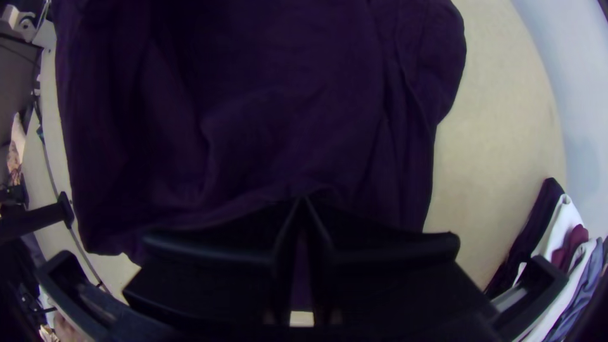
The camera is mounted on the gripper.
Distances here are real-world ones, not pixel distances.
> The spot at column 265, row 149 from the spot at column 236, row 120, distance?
Somewhere around 2.9 cm.
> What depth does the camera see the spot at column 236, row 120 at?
14.6 cm.
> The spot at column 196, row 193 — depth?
I'd estimate 14.4 cm.
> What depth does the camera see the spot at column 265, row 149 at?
Roughly 14.7 cm from the viewpoint.
